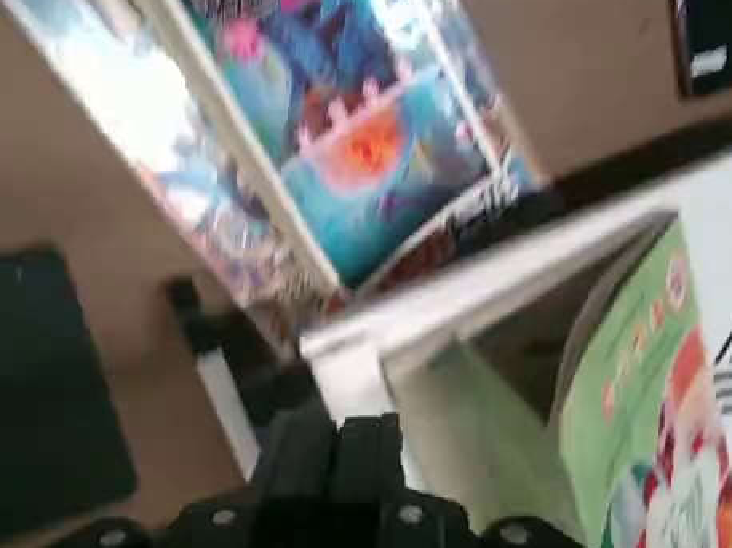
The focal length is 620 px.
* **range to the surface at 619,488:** 0.245 m
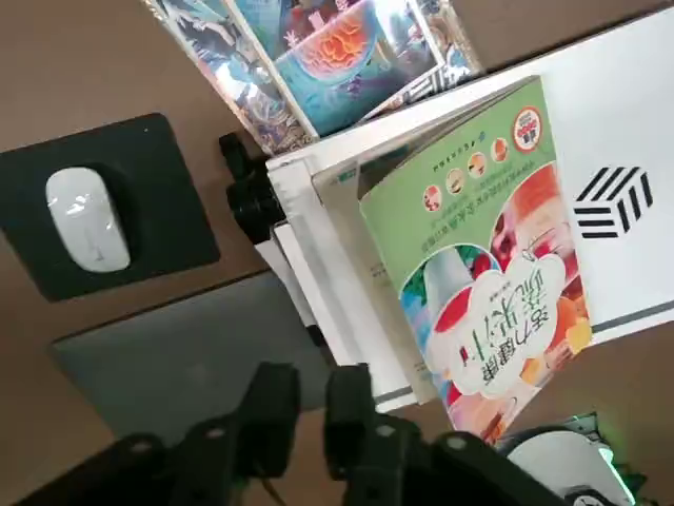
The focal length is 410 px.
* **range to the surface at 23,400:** 0.515 m
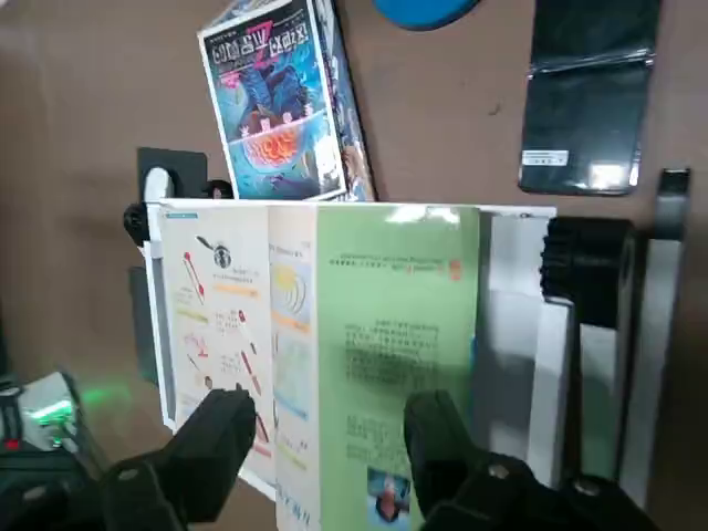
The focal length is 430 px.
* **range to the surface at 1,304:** 1.538 m
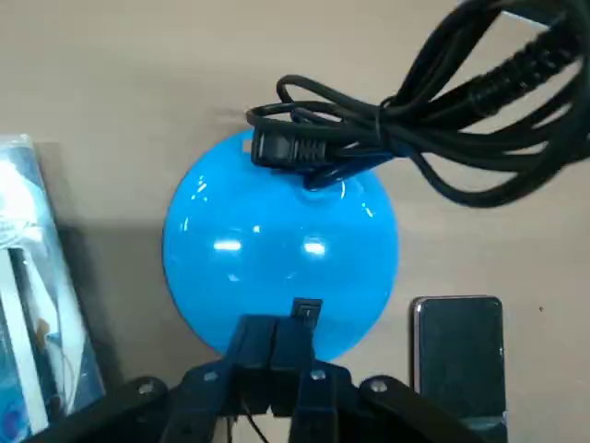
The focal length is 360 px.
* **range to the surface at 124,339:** 0.178 m
